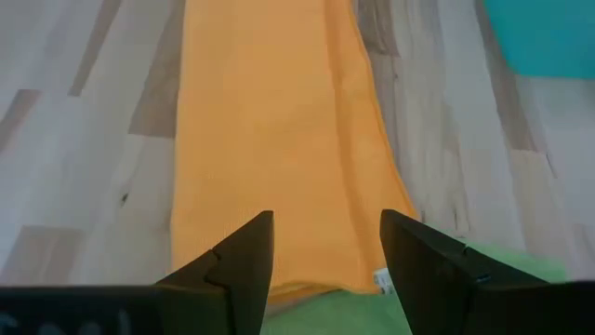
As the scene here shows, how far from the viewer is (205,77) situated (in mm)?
243

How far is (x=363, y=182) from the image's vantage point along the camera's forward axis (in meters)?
0.215

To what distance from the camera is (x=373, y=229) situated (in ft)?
0.672

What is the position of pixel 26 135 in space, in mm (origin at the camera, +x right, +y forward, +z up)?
(-196, 214, 24)

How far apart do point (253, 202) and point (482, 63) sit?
26.3 cm

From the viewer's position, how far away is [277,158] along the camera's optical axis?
216mm

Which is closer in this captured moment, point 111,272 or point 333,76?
point 111,272

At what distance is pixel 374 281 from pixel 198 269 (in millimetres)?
153

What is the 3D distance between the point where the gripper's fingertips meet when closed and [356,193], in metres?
0.107

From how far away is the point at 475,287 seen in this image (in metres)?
0.059

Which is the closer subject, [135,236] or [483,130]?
[135,236]

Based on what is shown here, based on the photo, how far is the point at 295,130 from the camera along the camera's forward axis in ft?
0.738

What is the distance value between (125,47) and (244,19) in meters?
0.106

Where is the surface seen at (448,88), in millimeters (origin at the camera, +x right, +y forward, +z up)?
(138, 277, 74)

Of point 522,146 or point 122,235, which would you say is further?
point 522,146

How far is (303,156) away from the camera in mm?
217

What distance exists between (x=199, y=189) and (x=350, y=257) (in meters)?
0.111

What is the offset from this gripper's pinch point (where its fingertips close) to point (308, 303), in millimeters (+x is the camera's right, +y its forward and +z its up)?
(-5, 80, -66)

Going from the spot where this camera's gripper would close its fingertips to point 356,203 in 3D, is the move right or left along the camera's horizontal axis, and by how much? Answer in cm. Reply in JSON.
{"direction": "right", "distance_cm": 2.9}

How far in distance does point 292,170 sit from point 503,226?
0.169 m

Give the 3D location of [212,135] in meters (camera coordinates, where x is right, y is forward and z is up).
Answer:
(-0.064, 0.222, 0.025)

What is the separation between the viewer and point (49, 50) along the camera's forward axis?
0.246 meters

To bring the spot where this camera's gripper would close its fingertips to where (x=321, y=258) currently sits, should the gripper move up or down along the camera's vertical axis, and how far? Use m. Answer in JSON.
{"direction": "down", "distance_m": 0.038}

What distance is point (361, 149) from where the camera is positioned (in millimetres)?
226

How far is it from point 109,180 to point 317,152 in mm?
147
